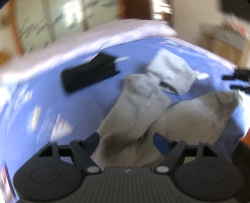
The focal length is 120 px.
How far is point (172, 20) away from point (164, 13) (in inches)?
34.36

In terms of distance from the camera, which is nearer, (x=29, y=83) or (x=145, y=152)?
(x=145, y=152)

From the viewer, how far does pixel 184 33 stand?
1.58 meters

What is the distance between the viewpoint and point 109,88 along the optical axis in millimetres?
387

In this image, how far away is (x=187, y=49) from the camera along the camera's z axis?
58.1cm

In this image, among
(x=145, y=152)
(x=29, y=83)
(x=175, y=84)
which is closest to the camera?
(x=145, y=152)

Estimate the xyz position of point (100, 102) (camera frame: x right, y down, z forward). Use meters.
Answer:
(-0.071, 0.001, 0.343)

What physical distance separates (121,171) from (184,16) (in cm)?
219.1

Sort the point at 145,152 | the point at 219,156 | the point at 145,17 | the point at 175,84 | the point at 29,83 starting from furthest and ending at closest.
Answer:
the point at 145,17 → the point at 29,83 → the point at 175,84 → the point at 145,152 → the point at 219,156

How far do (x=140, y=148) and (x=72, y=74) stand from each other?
35.9 cm

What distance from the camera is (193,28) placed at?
1.34 m

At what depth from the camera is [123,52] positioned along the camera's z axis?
2.070 feet

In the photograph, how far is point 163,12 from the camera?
2.17 metres

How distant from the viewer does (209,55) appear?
1.671 feet

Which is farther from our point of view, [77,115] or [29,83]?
[29,83]

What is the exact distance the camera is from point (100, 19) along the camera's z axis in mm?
1683

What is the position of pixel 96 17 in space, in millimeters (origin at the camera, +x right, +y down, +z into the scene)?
(-502, -1483, 1627)

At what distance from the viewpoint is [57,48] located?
875mm

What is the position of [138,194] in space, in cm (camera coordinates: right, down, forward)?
(0.6, 4.0, 3.9)

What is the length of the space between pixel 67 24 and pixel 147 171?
2231mm

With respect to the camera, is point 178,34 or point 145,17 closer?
point 178,34

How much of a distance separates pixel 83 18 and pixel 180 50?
1.83m

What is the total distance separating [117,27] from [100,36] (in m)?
0.25
